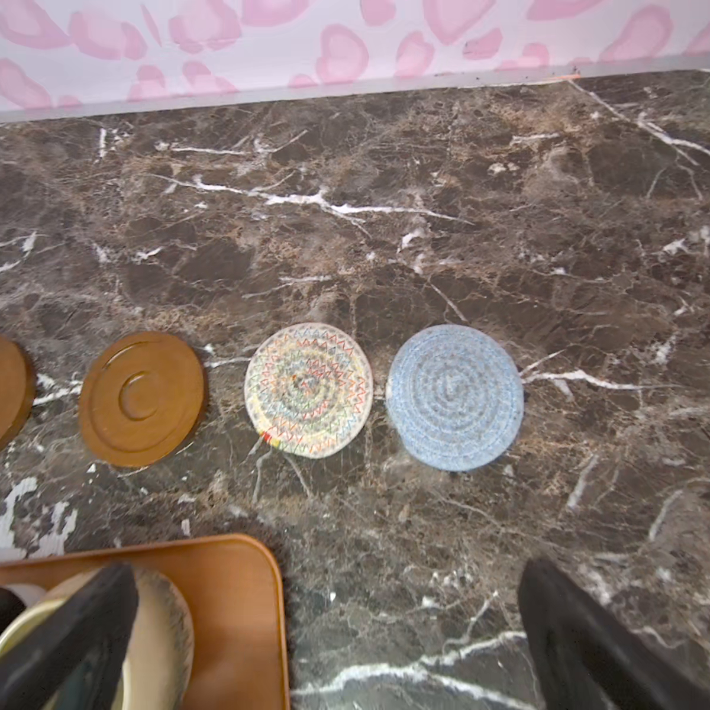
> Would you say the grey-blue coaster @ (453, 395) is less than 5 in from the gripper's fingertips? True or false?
False
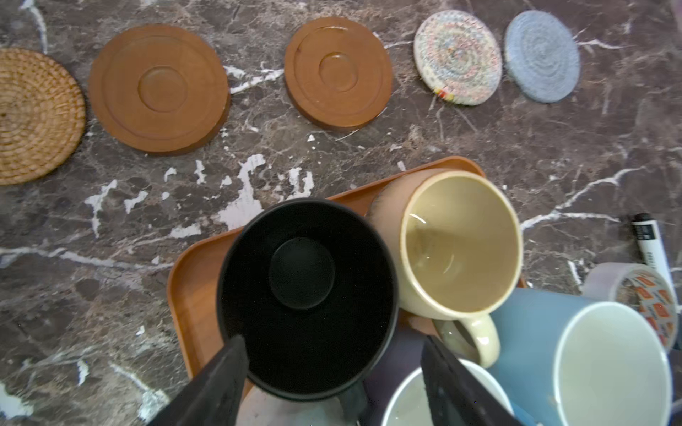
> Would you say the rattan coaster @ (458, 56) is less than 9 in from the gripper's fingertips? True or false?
False
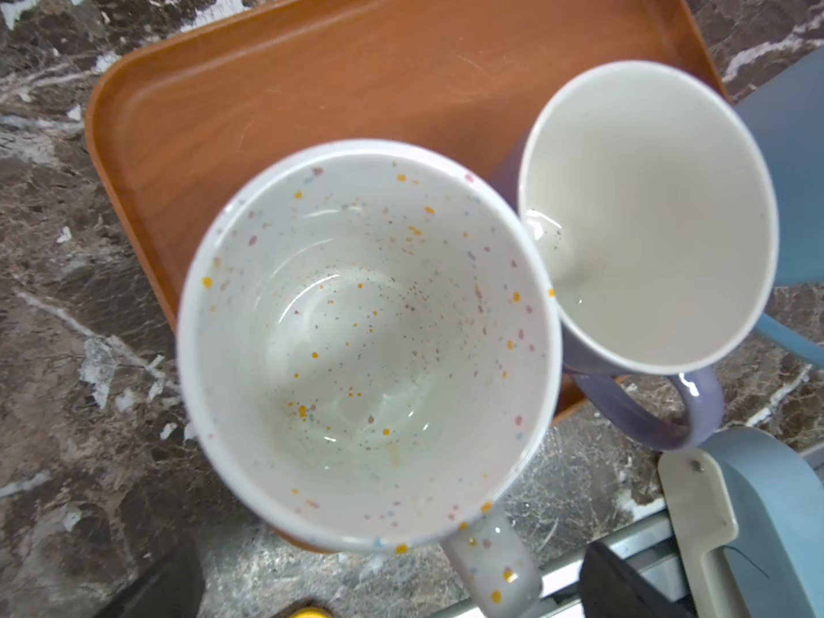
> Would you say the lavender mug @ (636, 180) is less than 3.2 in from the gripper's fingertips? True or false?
False
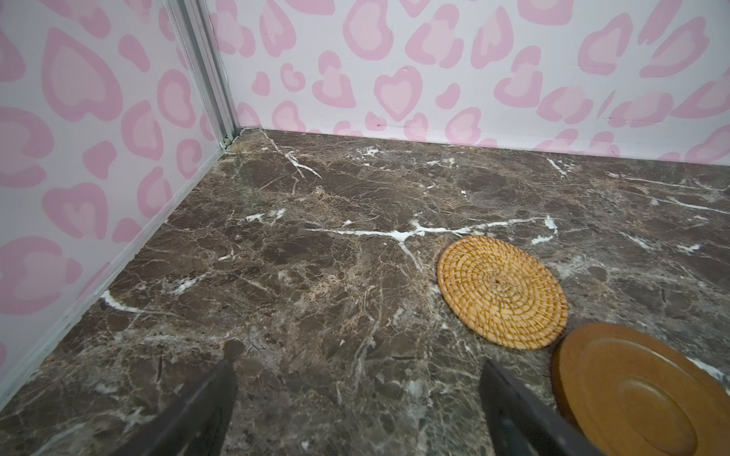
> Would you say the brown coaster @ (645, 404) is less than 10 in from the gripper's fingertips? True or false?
True
